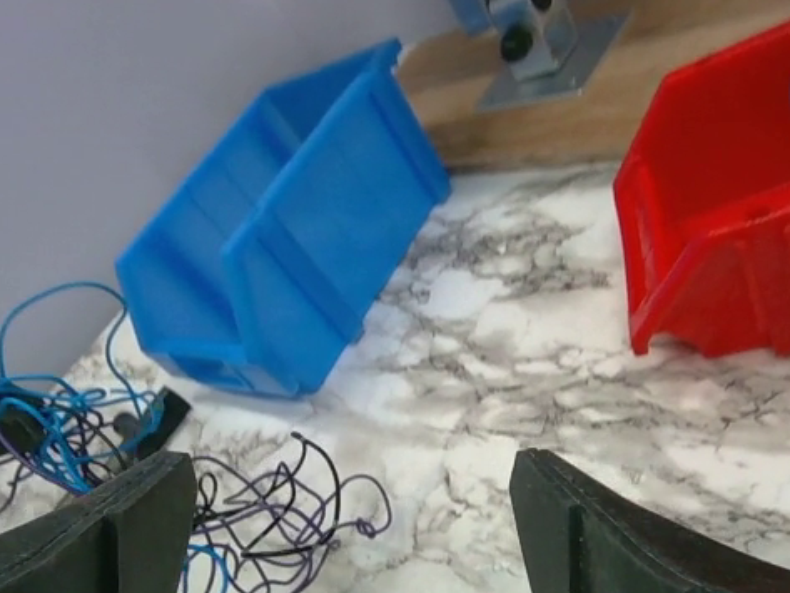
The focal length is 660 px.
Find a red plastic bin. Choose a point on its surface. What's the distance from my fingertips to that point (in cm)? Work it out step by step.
Where the fingertips would meet: pixel (351, 468), depth: about 14.9 cm
Red plastic bin: pixel (777, 273), depth: about 23.4 cm
Forward = object depth - fingertip depth = 23.4 - 14.9 = 8.5 cm
Right of the fingertips: about 15.0 cm
Down from the fingertips: about -5.8 cm
Straight-line distance = sqrt(forward^2 + right^2 + down^2) = sqrt(8.5^2 + 15.0^2 + (-5.8)^2) = 18.2 cm
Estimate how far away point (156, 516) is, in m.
0.12
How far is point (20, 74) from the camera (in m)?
0.68
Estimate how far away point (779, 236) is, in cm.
22.1
